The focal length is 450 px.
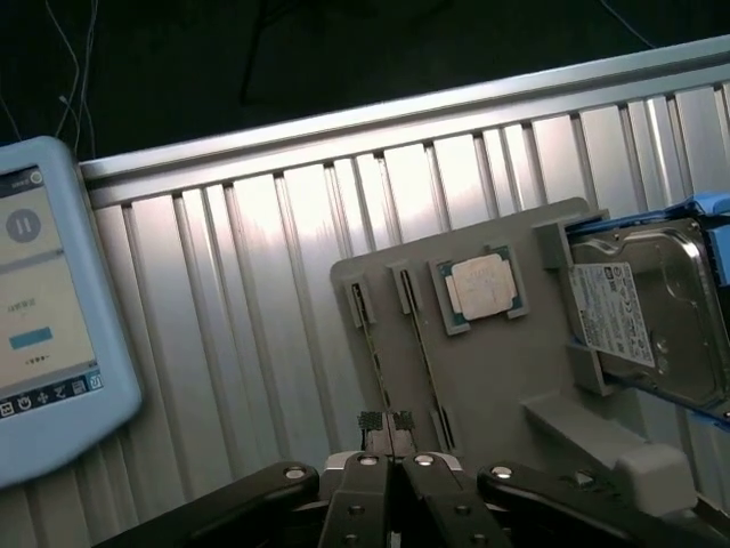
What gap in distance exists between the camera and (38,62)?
1150mm

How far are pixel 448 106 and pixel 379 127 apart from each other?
2.25 inches

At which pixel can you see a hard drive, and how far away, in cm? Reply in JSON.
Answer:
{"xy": [645, 309], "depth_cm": 24.8}

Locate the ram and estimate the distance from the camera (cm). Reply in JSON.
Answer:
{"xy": [424, 355], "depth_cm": 33.0}

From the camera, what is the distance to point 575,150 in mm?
355

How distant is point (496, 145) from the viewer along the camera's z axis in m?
0.354

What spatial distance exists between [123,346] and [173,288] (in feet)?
0.182

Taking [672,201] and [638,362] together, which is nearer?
[638,362]

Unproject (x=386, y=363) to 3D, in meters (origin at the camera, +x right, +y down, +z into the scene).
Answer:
(0.017, 0.064, 0.342)

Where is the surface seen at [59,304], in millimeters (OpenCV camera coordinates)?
(-214, 17, 314)

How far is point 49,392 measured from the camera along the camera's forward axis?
31.2 cm

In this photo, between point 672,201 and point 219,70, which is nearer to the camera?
point 672,201

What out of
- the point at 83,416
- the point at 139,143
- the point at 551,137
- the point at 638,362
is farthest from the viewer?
the point at 139,143

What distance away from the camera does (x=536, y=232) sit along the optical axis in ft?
1.126

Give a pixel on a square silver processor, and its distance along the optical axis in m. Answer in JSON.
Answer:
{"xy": [481, 285], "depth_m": 0.332}

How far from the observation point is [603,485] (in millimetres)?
298

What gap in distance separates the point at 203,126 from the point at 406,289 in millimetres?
1007

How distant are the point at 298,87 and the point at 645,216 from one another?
41.50 inches

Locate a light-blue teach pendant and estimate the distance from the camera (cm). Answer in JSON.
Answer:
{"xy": [46, 309], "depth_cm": 31.4}

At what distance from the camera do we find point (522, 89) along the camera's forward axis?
0.353 metres

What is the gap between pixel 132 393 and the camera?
0.314 meters
